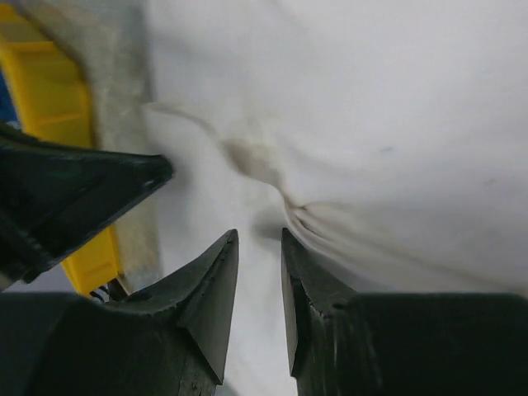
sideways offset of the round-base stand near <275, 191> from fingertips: Not in frame
tool tip to the white cloth near <370, 107> along axis: 18mm
